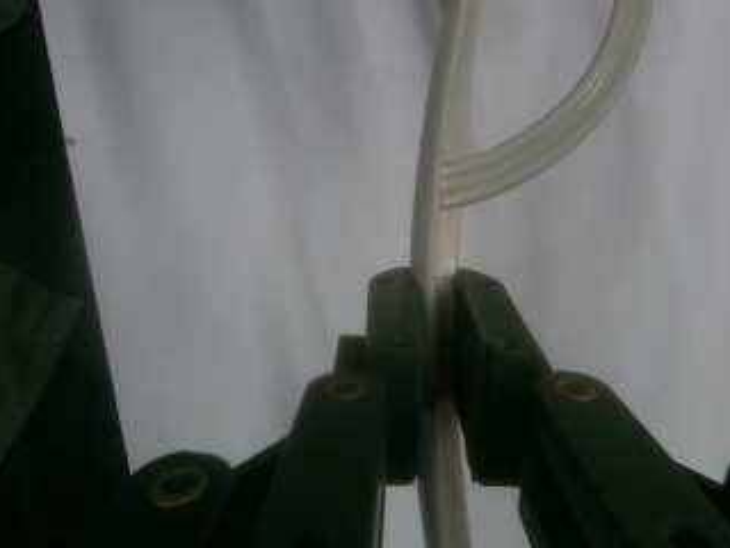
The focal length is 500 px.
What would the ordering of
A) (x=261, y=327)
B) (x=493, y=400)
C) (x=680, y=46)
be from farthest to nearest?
1. (x=680, y=46)
2. (x=261, y=327)
3. (x=493, y=400)

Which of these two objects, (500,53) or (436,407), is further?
(500,53)

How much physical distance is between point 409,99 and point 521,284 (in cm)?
8.5

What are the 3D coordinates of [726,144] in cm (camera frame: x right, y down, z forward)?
(15.4, -5.5, 20.4)

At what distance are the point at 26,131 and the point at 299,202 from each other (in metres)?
0.158

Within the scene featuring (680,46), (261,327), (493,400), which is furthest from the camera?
(680,46)

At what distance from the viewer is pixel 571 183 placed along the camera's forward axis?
197 mm

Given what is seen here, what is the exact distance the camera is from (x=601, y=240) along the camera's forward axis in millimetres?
196

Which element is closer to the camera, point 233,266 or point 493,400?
point 493,400

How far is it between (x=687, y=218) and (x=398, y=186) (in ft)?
0.400

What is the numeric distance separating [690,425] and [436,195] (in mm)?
172

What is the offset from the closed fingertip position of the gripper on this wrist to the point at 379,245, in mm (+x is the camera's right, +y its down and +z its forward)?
(-8, -17, 77)

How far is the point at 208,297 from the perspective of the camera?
7.20 inches

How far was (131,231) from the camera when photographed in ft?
0.601

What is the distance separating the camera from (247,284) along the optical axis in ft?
0.605

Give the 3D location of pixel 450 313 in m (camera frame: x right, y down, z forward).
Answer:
(0.016, 0.007, 0.090)

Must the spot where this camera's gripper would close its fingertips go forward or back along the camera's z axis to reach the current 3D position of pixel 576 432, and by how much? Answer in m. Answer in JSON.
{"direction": "back", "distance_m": 0.055}

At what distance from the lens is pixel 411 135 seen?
0.194m

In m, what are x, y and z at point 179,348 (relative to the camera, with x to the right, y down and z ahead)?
(-0.066, 0.027, 0.181)

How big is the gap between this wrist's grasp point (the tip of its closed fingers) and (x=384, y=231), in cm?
8.1

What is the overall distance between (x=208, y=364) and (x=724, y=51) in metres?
0.250

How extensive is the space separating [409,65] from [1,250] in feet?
0.657

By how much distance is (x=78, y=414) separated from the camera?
9.05 inches

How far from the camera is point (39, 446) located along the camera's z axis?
0.230 metres

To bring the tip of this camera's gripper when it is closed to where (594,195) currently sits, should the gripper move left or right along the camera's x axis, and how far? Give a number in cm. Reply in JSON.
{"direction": "right", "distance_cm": 8.0}

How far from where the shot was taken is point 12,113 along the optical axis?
24.9 cm

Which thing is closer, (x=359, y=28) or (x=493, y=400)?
(x=493, y=400)
